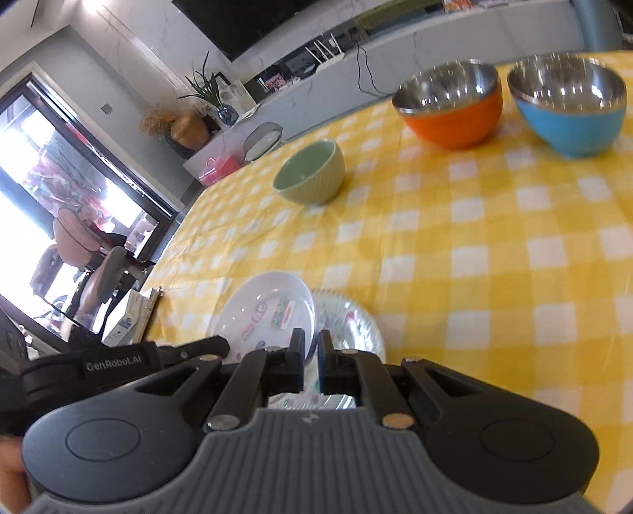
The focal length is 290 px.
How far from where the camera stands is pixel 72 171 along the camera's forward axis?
6.689 feet

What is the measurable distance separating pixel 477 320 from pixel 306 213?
253 millimetres

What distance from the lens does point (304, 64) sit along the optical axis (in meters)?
1.586

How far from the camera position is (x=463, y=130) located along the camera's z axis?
228mm

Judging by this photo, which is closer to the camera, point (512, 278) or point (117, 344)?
point (512, 278)

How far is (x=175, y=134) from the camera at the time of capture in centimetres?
205.6

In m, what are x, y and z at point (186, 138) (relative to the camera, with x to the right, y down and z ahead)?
(-1.018, -1.041, 2.090)

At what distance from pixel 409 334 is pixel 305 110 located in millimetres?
1762

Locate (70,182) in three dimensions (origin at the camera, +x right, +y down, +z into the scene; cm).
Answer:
(-231.7, -80.5, 204.3)

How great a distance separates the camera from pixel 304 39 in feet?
4.727

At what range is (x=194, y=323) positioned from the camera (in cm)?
38.0

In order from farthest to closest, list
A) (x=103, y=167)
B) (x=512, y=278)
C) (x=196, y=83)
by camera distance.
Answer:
(x=103, y=167), (x=196, y=83), (x=512, y=278)

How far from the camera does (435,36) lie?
3.367ft

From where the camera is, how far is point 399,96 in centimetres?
27.9

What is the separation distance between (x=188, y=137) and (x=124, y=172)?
717mm

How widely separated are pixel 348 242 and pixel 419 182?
9.8 centimetres

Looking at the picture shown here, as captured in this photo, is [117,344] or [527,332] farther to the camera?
[117,344]

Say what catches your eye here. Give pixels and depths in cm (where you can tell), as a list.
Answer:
- patterned plate [352, 320]: 20.9 cm
- orange steel-lined bowl [451, 103]
- green bowl [311, 174]
- blue steel-lined bowl [570, 103]
